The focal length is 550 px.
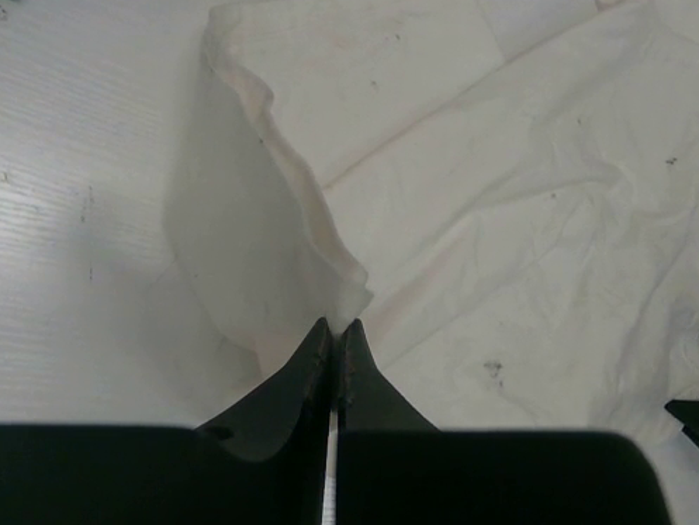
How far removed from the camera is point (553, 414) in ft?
1.476

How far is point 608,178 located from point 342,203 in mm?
251

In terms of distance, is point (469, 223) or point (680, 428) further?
point (680, 428)

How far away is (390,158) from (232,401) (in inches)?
7.37

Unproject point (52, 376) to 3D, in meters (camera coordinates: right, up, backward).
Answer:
(-0.157, -0.060, -0.293)

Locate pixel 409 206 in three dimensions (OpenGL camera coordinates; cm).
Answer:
(4.2, 3.9, -38.2)

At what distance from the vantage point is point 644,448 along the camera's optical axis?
1.660 feet

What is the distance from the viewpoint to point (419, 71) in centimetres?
38.1

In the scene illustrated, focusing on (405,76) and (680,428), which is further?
(680,428)

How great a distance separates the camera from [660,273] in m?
0.502

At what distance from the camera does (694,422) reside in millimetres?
485

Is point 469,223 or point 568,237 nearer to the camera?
point 469,223

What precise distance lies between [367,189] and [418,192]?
39 millimetres

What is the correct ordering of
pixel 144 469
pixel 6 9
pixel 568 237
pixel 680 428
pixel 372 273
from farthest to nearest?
pixel 680 428
pixel 568 237
pixel 372 273
pixel 6 9
pixel 144 469

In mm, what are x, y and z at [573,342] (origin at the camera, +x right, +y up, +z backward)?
(187, -67, -456)

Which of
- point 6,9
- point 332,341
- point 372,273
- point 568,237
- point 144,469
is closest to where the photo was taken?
point 144,469

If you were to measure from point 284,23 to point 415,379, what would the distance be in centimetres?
25.0

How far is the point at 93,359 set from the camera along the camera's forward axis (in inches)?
11.86

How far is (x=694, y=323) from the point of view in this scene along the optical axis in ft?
1.736

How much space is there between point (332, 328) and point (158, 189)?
0.210 m

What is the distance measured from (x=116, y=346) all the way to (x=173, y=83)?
0.151 meters

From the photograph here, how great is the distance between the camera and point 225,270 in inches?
11.60

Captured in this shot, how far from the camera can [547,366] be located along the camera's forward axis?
1.458ft
